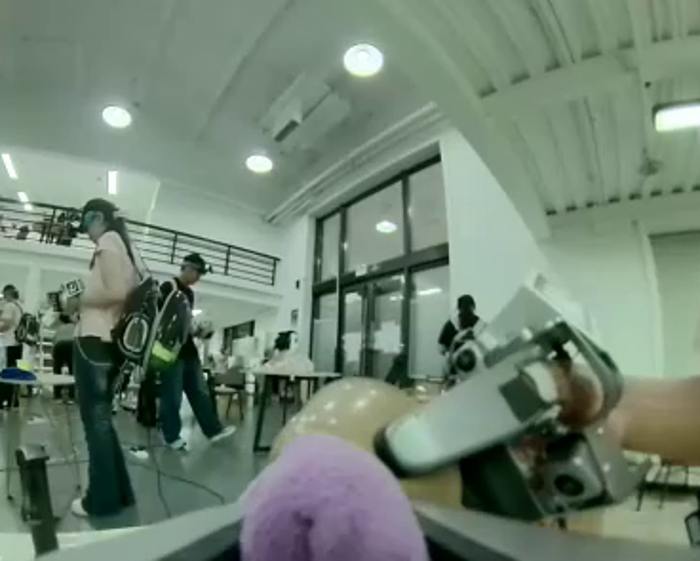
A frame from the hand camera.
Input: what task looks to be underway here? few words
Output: Handling a fuzzy purple item
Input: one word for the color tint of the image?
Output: Greenish
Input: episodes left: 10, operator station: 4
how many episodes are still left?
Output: 10 episodes
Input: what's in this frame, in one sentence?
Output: A wrist or gripper camera view of a fuzzy purple thing up close, with a mechanical device and a bare arm at right and people with backpacks in a large, high-ceilinged hall behind.
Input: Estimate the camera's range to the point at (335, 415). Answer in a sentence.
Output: The estimated depth of the point at (335, 415) from the camera is 0.4 ft.
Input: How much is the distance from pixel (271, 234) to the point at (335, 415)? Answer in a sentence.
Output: Taking depth into account, pixel (271, 234) and the point at (335, 415) are 24.7 ft apart.
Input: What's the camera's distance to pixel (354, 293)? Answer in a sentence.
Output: Seen from the camera, pixel (354, 293) lies at a depth of 18.1 ft.
